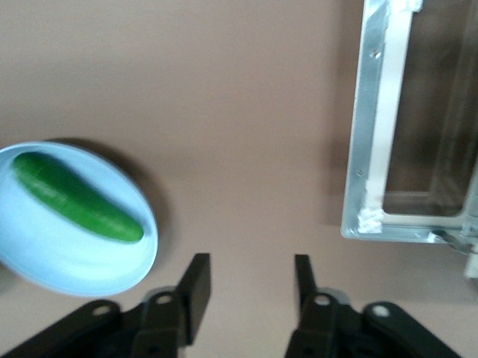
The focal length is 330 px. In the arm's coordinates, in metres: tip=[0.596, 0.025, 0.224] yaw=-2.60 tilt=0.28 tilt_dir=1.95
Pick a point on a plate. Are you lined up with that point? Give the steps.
Plate: pixel (44, 247)
Spot straight below the gripper: (279, 120)
Error right in the picture ~ -0.316 m
Error up in the picture ~ -0.172 m
Picture right, in the arm's axes = (cos(yaw), sin(yaw)) = (cos(-2.60), sin(-2.60)) = (-0.857, -0.516)
Picture up, in the arm's axes = (-sin(yaw), cos(yaw)) = (0.516, -0.857)
Move = error right * picture right + error up * picture up = -0.316 * (-0.857, -0.516) + (-0.172) * (0.516, -0.857) = (0.182, 0.310) m
Goal = tip + move = (0.596, 0.025) + (0.182, 0.310) = (0.778, 0.335) m
Distance to move = sqrt(0.182**2 + 0.310**2) = 0.359 m
Lined up (within 0.02 m)? 0.359 >= 0.02, so no
